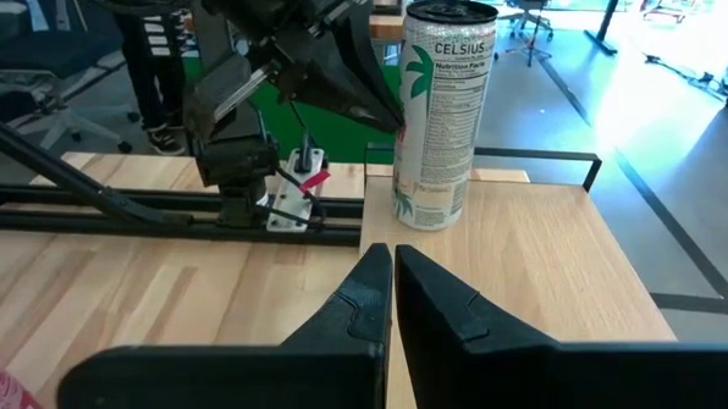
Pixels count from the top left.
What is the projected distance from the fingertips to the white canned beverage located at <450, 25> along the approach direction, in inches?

5.8 in

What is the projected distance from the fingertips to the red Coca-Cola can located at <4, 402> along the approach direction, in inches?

4.8 in

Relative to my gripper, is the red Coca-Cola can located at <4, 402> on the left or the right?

Left

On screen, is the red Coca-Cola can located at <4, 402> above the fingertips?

No

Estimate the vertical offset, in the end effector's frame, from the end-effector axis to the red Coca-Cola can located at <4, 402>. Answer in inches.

Down 7.4 in

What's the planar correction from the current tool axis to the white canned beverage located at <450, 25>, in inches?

Right 1.5 in, then up 2.7 in

